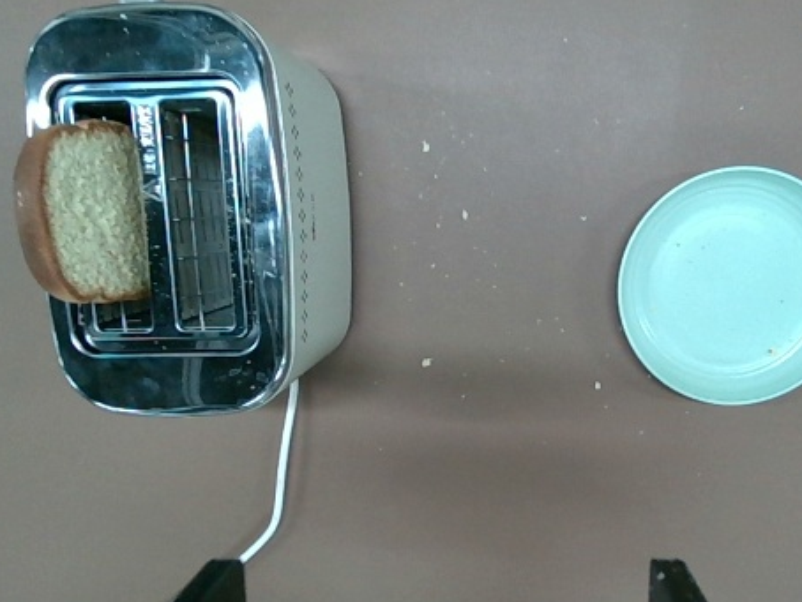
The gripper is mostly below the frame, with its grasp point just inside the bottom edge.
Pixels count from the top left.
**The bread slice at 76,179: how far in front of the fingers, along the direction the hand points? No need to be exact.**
22 cm.

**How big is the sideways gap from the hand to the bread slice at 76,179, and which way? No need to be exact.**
Left by 22 cm.

